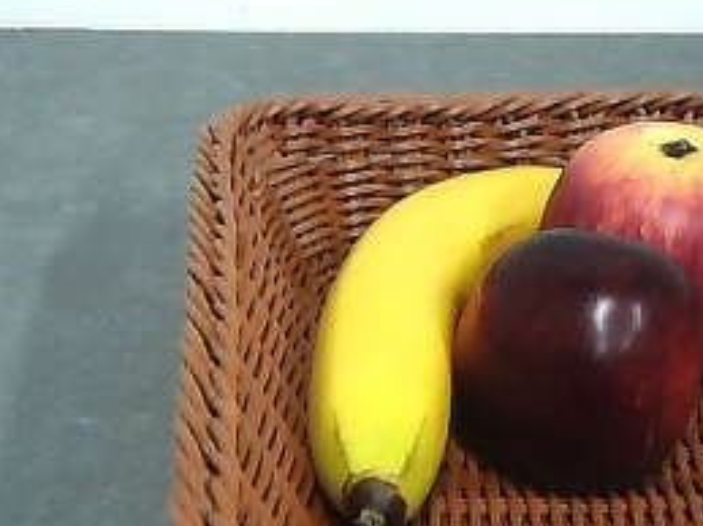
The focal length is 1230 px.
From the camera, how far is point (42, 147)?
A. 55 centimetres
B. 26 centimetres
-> A
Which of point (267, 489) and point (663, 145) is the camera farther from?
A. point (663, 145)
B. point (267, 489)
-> A
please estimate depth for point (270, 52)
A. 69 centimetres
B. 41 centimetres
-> A
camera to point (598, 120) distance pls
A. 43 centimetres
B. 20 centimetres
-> A
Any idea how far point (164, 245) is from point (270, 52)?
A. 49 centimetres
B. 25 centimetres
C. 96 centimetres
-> B
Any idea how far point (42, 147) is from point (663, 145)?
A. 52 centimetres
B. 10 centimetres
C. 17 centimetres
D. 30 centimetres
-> D
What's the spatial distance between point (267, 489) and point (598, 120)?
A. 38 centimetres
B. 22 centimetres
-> B
